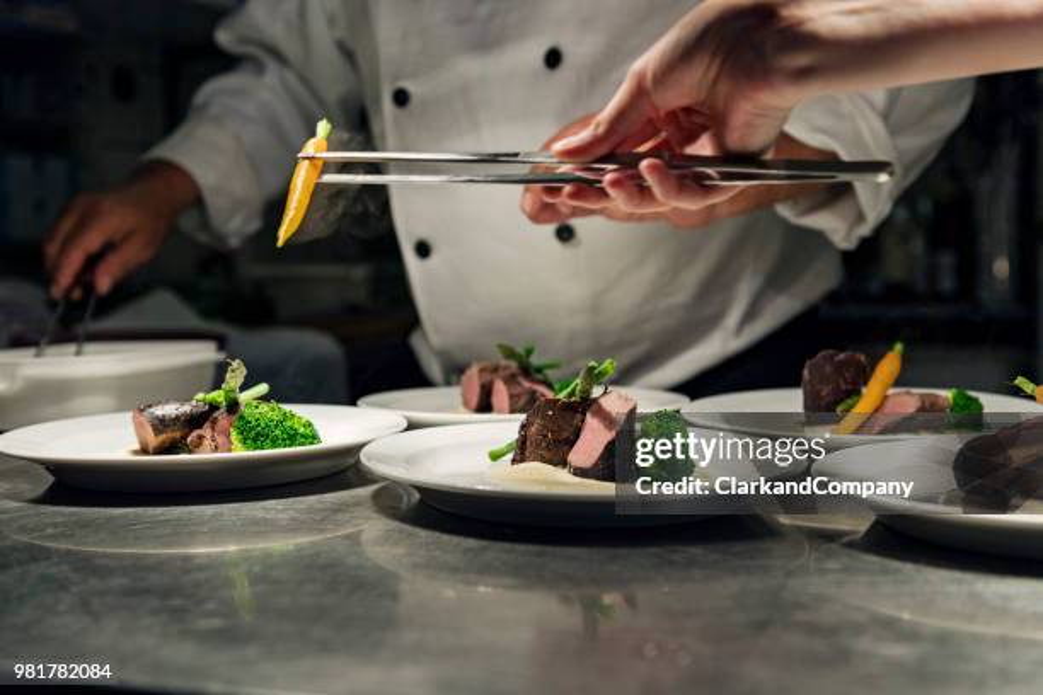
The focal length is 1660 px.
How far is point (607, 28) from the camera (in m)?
1.483
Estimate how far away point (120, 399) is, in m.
1.242
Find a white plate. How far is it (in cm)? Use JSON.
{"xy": [496, 498], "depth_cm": 84.7}
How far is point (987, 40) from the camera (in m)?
0.970
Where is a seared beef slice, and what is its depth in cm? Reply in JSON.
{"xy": [605, 436], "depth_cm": 95.2}
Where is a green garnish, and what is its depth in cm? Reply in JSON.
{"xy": [566, 392], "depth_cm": 102.8}
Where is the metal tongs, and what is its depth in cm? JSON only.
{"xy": [595, 167], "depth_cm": 103.2}
